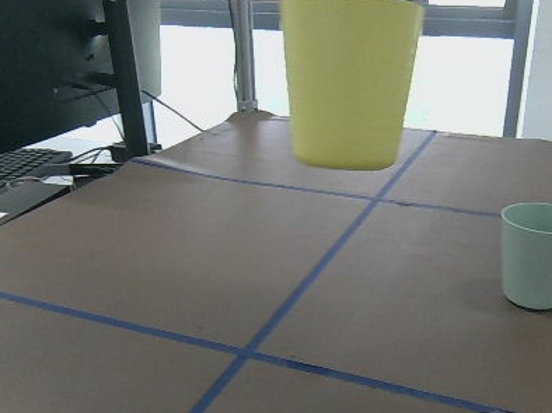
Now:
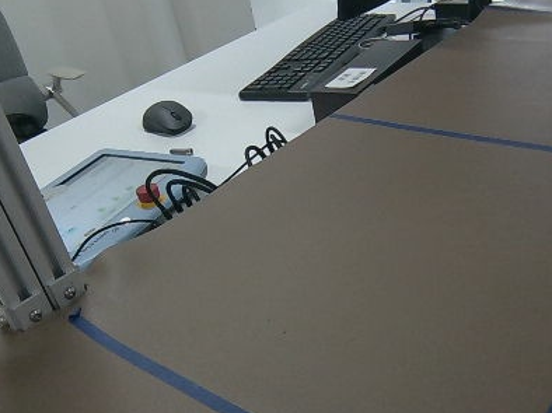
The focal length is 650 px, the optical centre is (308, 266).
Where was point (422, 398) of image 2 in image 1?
out of view
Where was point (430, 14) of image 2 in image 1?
[105, 156]
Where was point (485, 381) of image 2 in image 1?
out of view
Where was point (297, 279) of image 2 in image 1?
out of view
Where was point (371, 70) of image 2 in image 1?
[1, 215]
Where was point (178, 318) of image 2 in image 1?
out of view
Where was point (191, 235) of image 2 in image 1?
out of view
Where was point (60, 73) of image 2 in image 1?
out of view
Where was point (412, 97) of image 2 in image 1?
[10, 254]
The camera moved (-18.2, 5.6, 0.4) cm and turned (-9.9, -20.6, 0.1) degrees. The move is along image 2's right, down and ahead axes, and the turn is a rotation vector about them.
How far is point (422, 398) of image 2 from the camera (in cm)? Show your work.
Match in image 1: out of view, so can't triangulate
Depth ~ 39.3 cm
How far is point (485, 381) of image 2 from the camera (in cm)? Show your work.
Match in image 1: out of view, so can't triangulate
Depth ~ 39.5 cm
